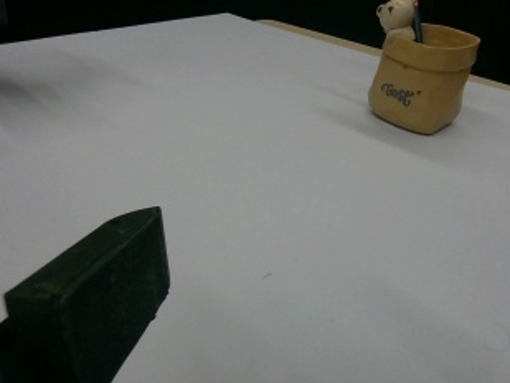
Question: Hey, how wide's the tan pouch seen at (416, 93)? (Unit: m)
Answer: 0.073 meters

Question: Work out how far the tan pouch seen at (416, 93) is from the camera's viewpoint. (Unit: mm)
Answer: 301 millimeters

